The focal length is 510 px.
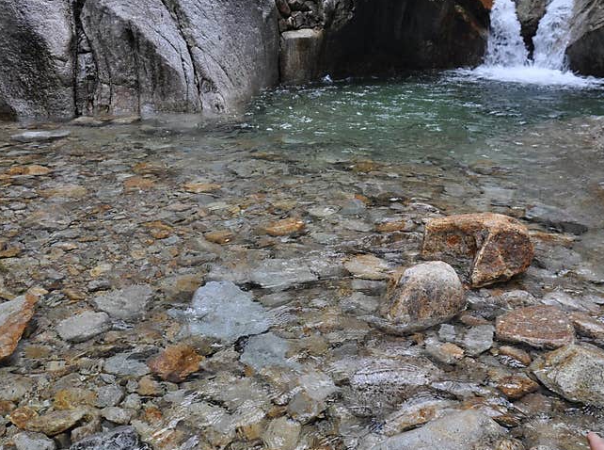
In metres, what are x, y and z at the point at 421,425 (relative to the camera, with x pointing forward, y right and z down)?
(1.78, 0.40, 0.67)

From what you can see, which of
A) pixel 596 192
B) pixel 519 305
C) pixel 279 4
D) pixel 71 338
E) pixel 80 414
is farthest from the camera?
pixel 279 4

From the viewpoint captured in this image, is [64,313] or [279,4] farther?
[279,4]

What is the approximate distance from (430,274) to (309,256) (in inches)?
30.4

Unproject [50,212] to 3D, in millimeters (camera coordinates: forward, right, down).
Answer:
(3480, -1768, -89)

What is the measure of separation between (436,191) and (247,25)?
19.0ft

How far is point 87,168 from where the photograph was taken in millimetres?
4470

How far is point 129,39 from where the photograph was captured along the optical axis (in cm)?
686

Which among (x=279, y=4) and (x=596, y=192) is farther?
(x=279, y=4)

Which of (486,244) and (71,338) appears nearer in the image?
(71,338)

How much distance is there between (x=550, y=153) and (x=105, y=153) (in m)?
4.55

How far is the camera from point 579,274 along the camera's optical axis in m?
2.92

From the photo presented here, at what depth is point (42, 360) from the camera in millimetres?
2009

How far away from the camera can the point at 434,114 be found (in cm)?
773

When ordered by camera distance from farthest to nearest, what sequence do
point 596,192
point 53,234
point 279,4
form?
1. point 279,4
2. point 596,192
3. point 53,234

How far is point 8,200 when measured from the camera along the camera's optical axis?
365cm

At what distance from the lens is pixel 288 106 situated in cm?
788

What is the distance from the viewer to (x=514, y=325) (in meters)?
2.39

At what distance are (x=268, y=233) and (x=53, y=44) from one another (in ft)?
16.4

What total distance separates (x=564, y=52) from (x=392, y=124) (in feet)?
24.1

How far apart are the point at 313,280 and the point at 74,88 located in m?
5.39

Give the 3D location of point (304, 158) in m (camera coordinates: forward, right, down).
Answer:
(5.11, 0.02, -0.66)

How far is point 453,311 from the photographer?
8.04ft
